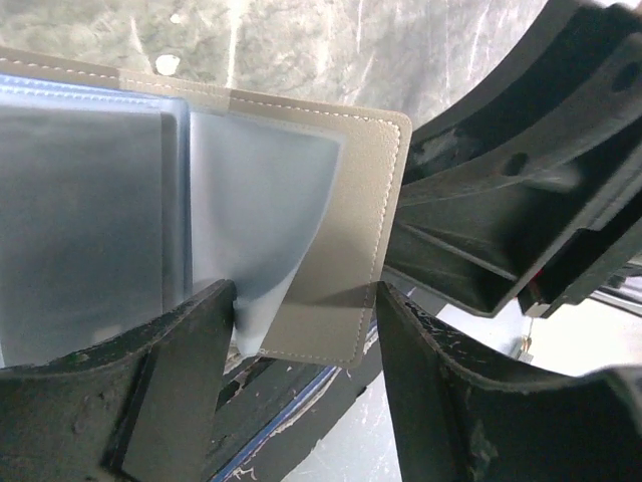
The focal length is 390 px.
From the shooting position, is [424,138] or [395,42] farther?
[395,42]

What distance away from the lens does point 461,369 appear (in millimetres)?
72

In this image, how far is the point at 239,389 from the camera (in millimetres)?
207

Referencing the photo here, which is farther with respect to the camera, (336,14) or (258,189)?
(336,14)

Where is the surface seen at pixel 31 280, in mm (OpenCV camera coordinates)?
(-83, 11, 112)

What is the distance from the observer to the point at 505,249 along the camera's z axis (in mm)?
148

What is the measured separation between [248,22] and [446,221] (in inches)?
4.30

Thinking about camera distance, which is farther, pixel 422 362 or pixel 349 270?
pixel 349 270

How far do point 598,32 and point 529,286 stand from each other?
0.09m

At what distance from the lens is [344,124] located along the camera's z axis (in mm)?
124

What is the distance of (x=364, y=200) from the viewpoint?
13.1 cm

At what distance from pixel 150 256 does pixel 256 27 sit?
0.10 m

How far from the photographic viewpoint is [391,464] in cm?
40.2

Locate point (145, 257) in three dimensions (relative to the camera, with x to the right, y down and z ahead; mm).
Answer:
(-57, 5, 127)

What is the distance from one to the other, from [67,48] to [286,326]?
11.5cm

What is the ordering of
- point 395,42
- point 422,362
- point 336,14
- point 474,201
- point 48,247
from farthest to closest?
point 395,42, point 336,14, point 474,201, point 48,247, point 422,362

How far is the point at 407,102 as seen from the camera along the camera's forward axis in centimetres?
24.9

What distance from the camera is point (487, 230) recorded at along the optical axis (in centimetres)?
14.6

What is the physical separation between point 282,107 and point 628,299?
2.221 feet

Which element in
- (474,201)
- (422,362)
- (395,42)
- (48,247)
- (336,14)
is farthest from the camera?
(395,42)

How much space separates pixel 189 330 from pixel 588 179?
122mm

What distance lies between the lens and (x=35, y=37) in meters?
0.11

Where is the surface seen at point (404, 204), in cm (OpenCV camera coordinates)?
(3.1, -1.4, 14.2)
